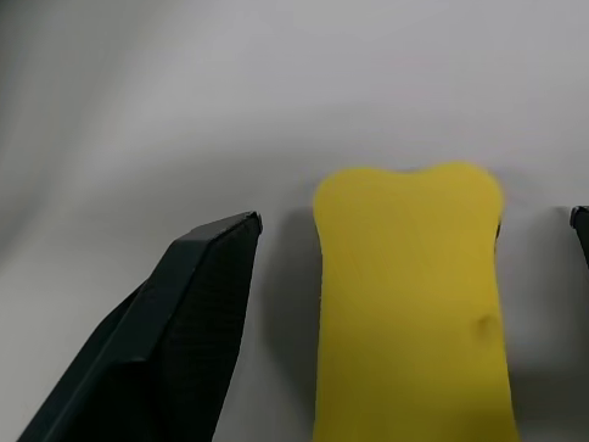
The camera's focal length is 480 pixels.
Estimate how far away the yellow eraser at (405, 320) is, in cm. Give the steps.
True span: about 3.2 cm
Edge pixels: (320, 320), (500, 320)
Span in the image = 500 - 320 = 180 px
Distance = focal length * true span / span in the image = 480 * 3.2 / 180 = 8.5 cm
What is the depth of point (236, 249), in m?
0.08
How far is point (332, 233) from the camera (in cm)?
9.2
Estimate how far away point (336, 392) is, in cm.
8.1
